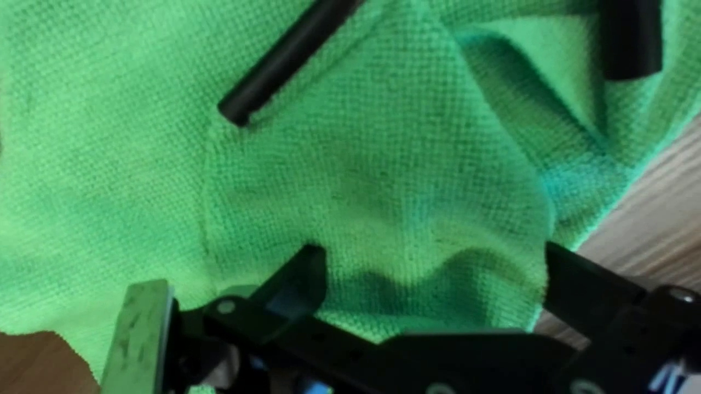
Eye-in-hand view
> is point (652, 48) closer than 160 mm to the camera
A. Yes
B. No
A.
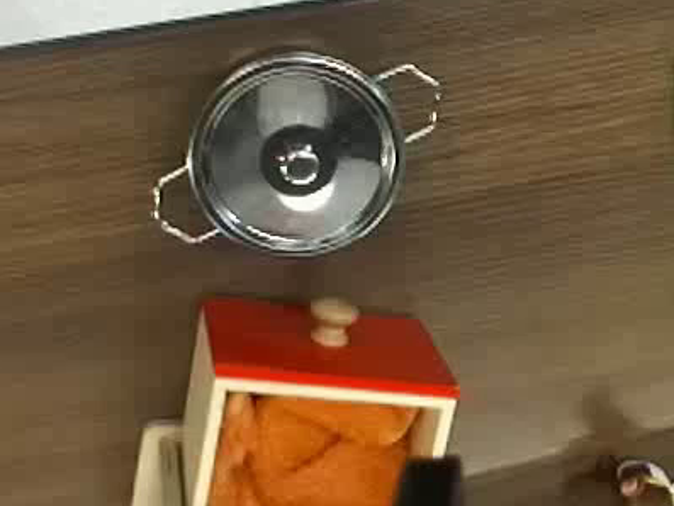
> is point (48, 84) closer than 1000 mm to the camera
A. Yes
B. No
A.
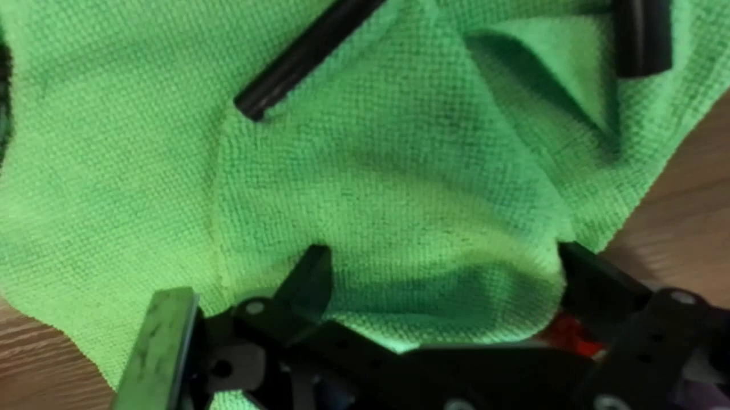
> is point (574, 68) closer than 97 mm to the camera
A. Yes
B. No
B.
